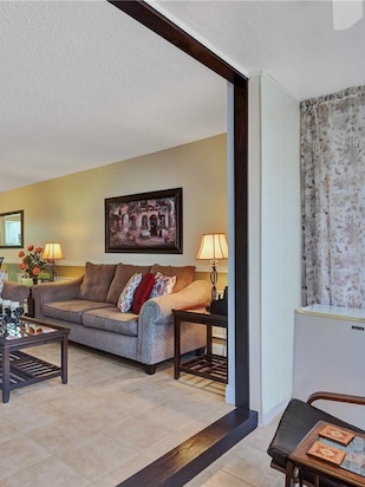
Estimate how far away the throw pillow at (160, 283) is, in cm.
378.5
